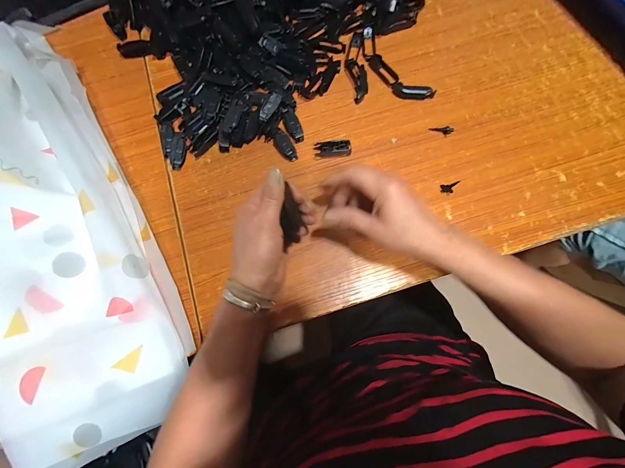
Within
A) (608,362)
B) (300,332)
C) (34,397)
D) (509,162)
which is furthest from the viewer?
(300,332)

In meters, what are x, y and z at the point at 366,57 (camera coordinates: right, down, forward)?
(0.079, -0.261, 0.427)

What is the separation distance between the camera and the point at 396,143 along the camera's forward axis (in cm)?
39.6

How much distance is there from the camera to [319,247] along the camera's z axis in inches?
14.34

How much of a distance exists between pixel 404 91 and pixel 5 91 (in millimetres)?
550

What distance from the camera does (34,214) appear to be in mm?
342

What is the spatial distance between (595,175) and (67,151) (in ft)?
2.189

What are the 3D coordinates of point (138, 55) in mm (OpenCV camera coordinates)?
(-262, -269, 435)

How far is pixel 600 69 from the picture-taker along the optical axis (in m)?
0.409

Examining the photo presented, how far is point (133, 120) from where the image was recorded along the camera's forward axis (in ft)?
1.376

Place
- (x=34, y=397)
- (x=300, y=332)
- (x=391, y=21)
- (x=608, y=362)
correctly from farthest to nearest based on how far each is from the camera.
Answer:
(x=300, y=332) > (x=391, y=21) > (x=34, y=397) > (x=608, y=362)

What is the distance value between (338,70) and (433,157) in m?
0.188

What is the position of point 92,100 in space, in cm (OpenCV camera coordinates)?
(-32.3, -19.6, 42.4)

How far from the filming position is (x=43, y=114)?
36.9 cm

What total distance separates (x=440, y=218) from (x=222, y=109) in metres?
0.318

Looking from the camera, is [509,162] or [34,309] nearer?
[34,309]

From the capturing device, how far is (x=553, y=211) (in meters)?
0.362

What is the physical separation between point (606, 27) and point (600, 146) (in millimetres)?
179

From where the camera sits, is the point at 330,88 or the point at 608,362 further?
the point at 330,88

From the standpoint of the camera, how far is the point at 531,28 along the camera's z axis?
426mm

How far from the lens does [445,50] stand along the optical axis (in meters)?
0.429

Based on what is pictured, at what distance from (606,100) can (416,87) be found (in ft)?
0.858
